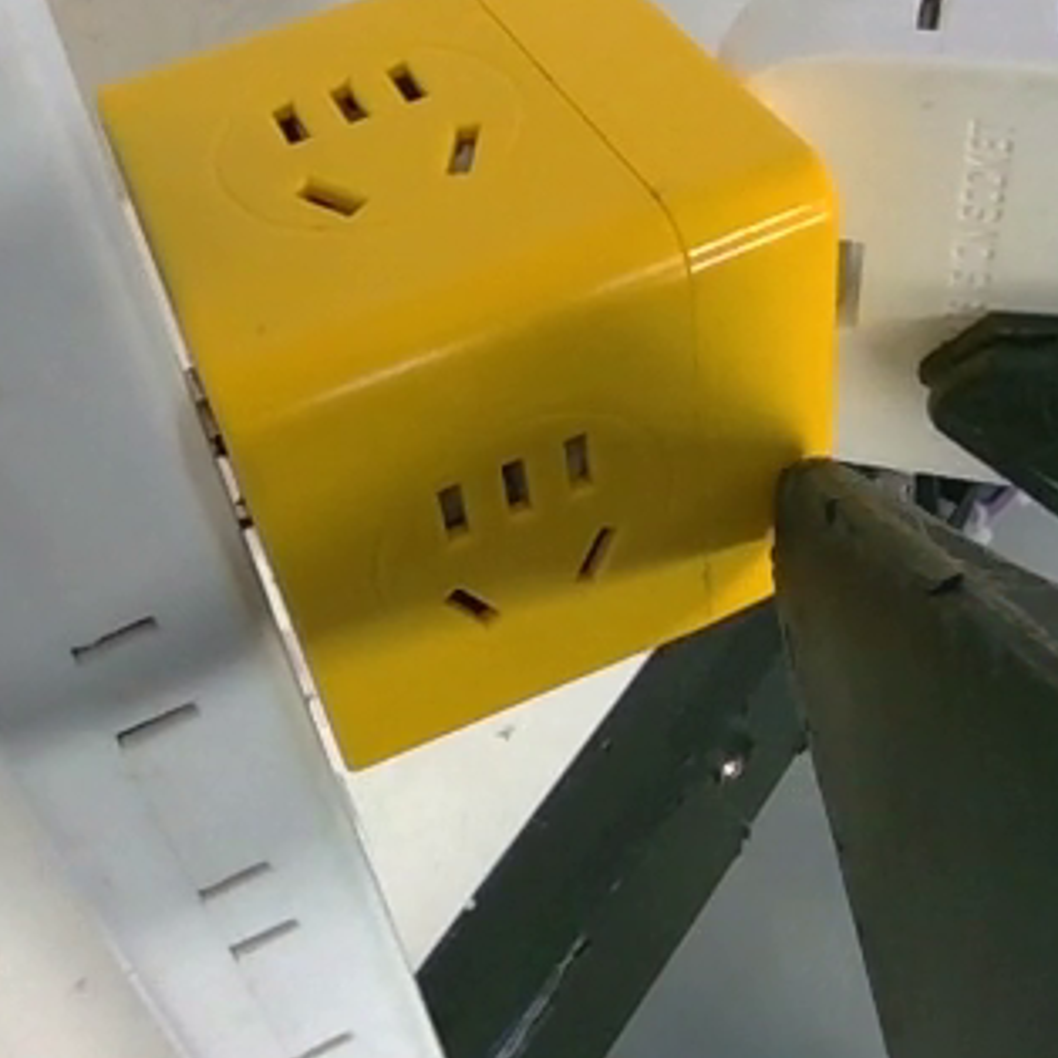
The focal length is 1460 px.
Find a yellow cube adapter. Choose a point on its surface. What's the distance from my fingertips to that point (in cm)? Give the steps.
Where the fingertips would meet: at (335, 484), depth ≈ 14.9 cm
Yellow cube adapter: at (486, 217), depth ≈ 12.9 cm
Forward = object depth − fingertip depth = 12.9 − 14.9 = -2.0 cm
Right of the fingertips ≈ 1.4 cm
Down from the fingertips ≈ -2.6 cm
Distance = √(forward² + right² + down²) = √((-2.0)² + 1.4² + (-2.6)²) = 3.6 cm
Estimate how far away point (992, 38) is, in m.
0.133
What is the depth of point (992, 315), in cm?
15.1
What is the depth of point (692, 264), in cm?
12.6
